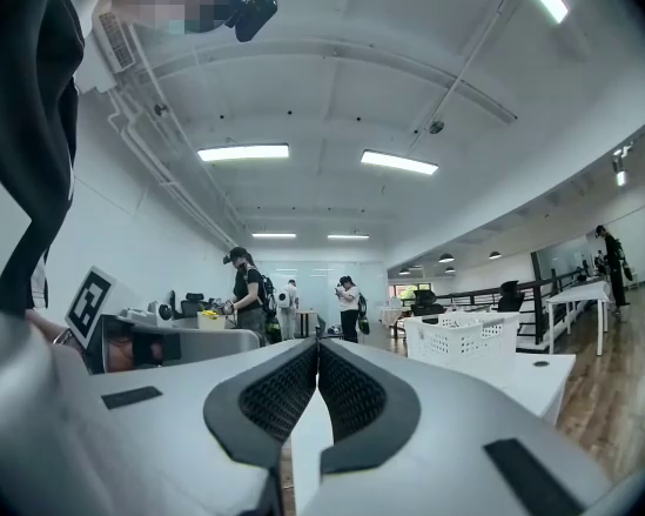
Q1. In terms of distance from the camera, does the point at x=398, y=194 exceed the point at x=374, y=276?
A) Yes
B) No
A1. B) No

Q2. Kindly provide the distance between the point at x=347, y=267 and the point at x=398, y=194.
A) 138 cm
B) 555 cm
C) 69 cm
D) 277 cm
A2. D) 277 cm

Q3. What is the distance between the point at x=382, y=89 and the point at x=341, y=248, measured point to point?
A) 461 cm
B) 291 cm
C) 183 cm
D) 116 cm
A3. A) 461 cm

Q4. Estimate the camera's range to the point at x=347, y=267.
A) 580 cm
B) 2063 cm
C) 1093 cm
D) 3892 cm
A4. A) 580 cm

